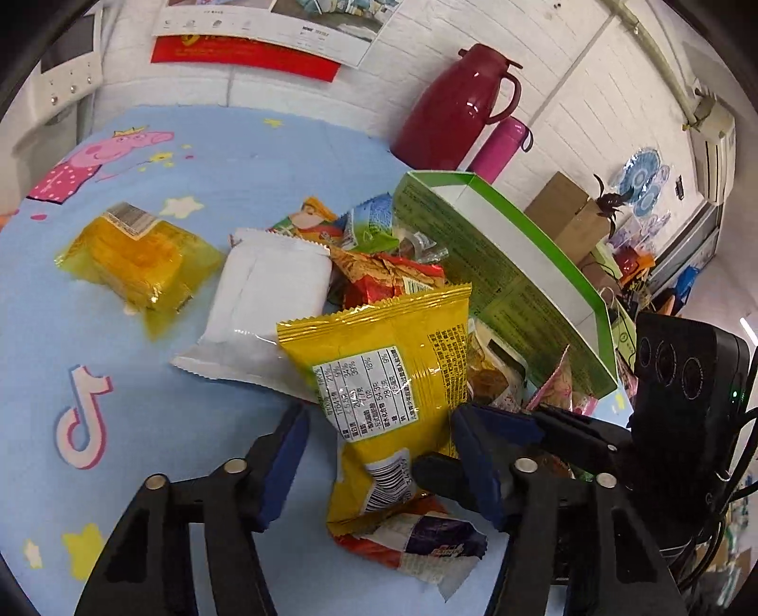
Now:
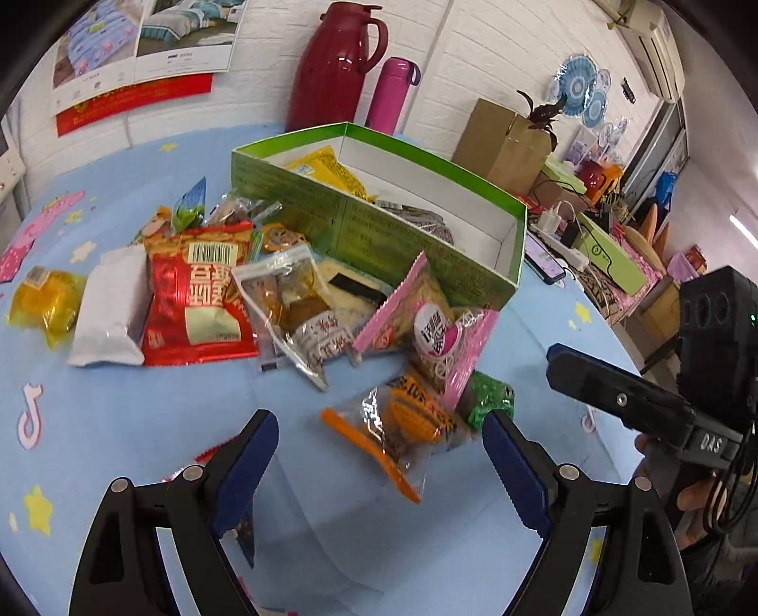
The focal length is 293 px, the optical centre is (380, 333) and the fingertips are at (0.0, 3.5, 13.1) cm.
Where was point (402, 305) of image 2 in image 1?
[553, 386]
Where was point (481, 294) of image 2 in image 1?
[587, 382]
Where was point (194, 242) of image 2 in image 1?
[406, 277]
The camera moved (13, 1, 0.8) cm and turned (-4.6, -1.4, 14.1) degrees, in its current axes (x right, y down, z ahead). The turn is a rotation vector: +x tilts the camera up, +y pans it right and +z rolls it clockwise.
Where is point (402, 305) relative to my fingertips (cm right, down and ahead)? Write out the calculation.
Match in image 1: (553, 386)
Lens distortion: too large to triangulate
Depth ≈ 18.7 cm
Right of the camera = (x - centre x) × depth / focal length = (402 - 380) × 18.7 / 293 = 1.4 cm
Down from the camera = (y - centre y) × depth / focal length = (305 - 333) × 18.7 / 293 = -1.8 cm
From the fingertips = (right, down, depth) - fingertips = (1.4, -1.8, 18.7) - (0.0, 3.5, 13.1) = (1.4, -5.3, 5.6) cm
Is that point where the fingertips would close? no
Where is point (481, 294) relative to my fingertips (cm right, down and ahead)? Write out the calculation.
Match in image 1: (587, 382)
Lens distortion: too large to triangulate
Depth ≈ 20.2 cm
Right of the camera ≈ 7.3 cm
Down from the camera ≈ -2.8 cm
From the fingertips = (right, down, depth) - fingertips = (7.3, -2.8, 20.2) - (0.0, 3.5, 13.1) = (7.3, -6.3, 7.1) cm
Is that point where the fingertips would close? no
